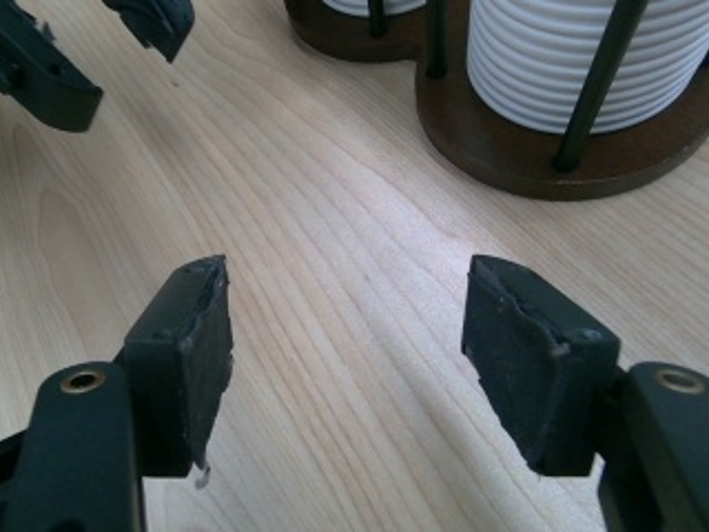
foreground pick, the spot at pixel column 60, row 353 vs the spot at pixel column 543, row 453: spot at pixel column 543, row 453
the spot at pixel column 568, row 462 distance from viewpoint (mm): 79
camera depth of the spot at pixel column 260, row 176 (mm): 204
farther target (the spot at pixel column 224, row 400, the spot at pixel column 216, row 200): spot at pixel column 216, row 200
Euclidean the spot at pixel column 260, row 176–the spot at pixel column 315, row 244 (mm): 44
